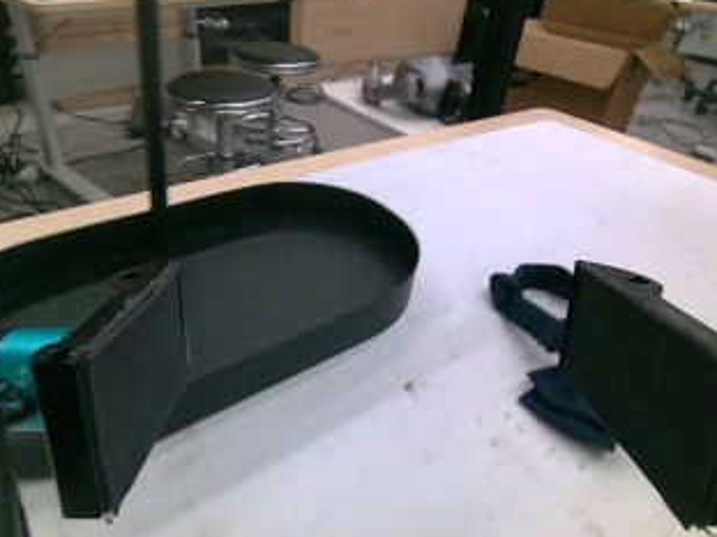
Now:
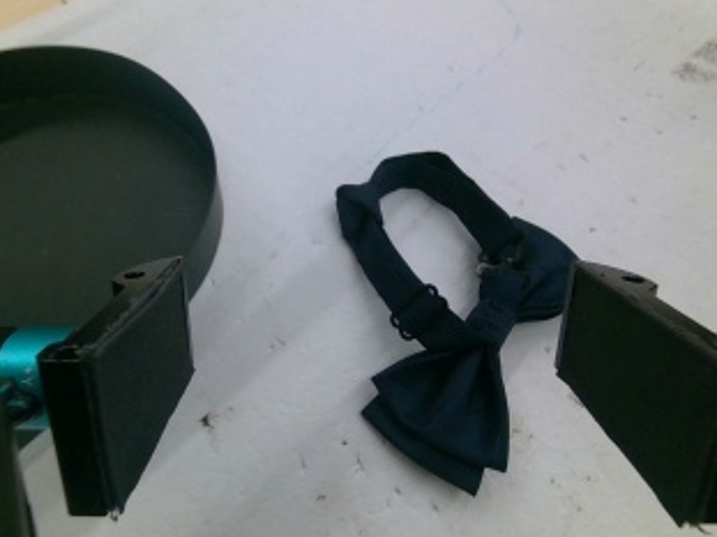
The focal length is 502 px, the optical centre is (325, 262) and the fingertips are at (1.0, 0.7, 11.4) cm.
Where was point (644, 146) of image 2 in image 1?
[710, 291]
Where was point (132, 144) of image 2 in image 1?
[349, 243]
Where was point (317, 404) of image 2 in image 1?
[486, 390]
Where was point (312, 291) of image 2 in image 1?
[476, 332]
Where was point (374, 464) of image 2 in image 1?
[532, 431]
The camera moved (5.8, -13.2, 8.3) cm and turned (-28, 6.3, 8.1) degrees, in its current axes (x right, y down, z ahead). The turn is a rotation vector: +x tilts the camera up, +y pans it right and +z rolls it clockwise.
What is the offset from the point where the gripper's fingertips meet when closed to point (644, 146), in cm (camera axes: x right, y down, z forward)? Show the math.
Same point in image 1: (710, 291)
Lens distortion: small
With the camera's turn undone = (710, 291) rotated by (28, -6.3, -8.1) degrees = (651, -17)
Disparity in y = -17 - 146 = -163 px
Pixels from centre = -17 - 262 = -279 px
Depth = (focal length * move down - pixels from centre * move ahead) / disparity = (502 * (-13.2) - (-279) * 8.3) / (-163) = (-6626.4 - (-2315.7)) / (-163) = -4310.7 / (-163) = 26.4 cm
Right of the camera ≈ 16.9 cm
Down from the camera ≈ -6.2 cm
From the fingertips = (right, down, depth) - fingertips = (16.9, -6.2, 26.4) - (1.0, 0.7, 11.4) = (15.9, -6.9, 15.0) cm
Would the fingertips close on that exact spot? no
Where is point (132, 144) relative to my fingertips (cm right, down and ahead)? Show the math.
Same point in image 1: (349, 243)
Lens distortion: small
With the camera's turn undone = (349, 243) rotated by (28, -6.3, -8.1) degrees = (269, -29)
Disparity in y = -29 - 144 = -173 px
Pixels from centre = -29 - 262 = -291 px
Depth = (focal length * move down - pixels from centre * move ahead) / disparity = (502 * (-13.2) - (-291) * 8.3) / (-173) = (-6626.4 - (-2415.3)) / (-173) = -4211.1 / (-173) = 24.3 cm
Right of the camera = (x - centre x) * depth / focal length = (132 - 325) * 24.3 / 502 = -9.3 cm
Down from the camera = (y - centre y) * depth / focal length = (144 - 262) * 24.3 / 502 = -5.7 cm
From the fingertips = (right, down, depth) - fingertips = (-9.3, -5.7, 24.3) - (1.0, 0.7, 11.4) = (-10.3, -6.4, 12.9) cm
Would the fingertips close on that exact spot? no
